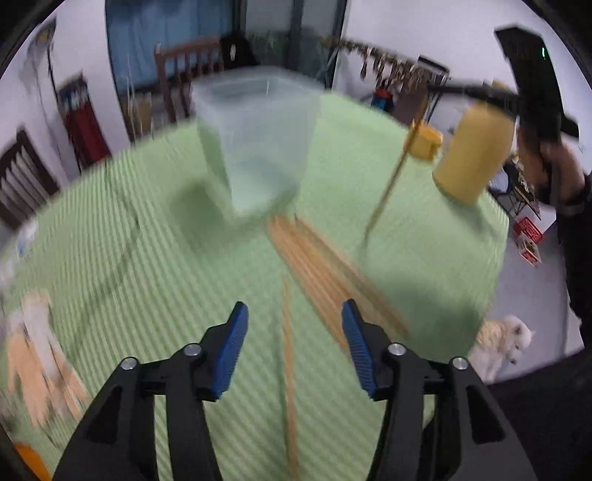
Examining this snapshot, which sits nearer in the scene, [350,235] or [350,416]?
[350,416]

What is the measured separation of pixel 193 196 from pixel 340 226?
256mm

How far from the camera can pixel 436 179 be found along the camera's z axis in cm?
45.2

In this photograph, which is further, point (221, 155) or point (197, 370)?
point (221, 155)

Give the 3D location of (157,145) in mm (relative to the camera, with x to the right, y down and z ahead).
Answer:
(-343, -260, 454)

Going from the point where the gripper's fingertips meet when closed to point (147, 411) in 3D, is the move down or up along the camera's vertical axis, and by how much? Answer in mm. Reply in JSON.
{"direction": "down", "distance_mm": 23}

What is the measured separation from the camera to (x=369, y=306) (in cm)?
28.3

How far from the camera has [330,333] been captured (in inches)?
10.23

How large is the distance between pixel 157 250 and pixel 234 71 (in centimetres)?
101.4

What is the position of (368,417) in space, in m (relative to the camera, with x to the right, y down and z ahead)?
(0.089, 0.199, 0.202)

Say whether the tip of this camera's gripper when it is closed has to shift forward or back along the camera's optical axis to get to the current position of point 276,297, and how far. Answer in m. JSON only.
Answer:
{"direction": "forward", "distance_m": 0.150}

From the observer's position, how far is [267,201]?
0.359 metres

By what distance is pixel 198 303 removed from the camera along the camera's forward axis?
0.264 m

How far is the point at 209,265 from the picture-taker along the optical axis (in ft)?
0.966

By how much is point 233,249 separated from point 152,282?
127 millimetres

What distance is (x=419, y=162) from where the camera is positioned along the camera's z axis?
506mm

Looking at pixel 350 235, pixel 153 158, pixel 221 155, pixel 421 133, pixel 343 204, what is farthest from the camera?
pixel 421 133

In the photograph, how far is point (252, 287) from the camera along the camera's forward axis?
28.4 centimetres

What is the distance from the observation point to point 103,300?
241mm

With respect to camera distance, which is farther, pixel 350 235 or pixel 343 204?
pixel 343 204

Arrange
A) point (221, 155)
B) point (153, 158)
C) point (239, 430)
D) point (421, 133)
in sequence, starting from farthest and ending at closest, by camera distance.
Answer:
point (421, 133), point (153, 158), point (221, 155), point (239, 430)

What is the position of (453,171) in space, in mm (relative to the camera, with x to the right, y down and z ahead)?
(361, -176, 399)

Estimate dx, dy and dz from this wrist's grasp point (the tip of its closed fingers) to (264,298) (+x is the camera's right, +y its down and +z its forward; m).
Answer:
(-0.036, 0.026, 0.148)

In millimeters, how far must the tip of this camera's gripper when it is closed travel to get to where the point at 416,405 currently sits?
91

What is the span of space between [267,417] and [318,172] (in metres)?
0.412

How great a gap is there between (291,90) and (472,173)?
1.344 ft

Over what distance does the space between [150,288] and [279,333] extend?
0.610 feet
